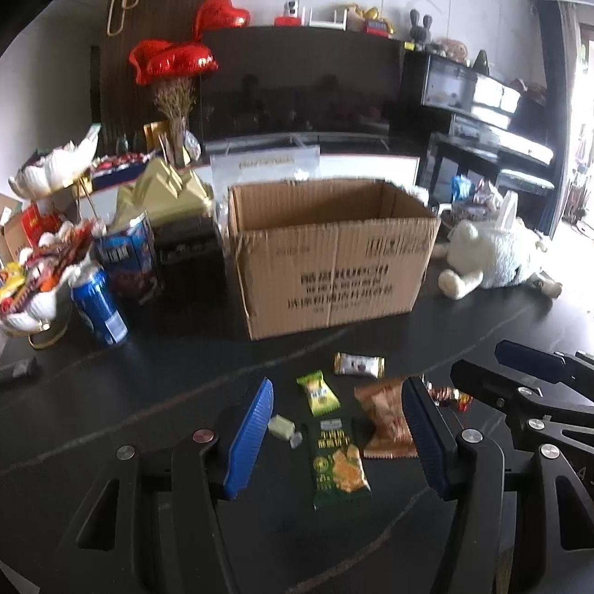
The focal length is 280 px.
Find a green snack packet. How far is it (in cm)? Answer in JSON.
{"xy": [321, 399], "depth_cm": 28.3}
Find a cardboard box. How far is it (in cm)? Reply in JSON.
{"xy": [323, 252], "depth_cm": 27.9}
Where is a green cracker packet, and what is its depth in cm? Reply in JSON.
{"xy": [339, 473], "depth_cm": 22.3}
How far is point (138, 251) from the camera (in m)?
0.31
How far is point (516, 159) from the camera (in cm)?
145.1
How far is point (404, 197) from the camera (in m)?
0.36
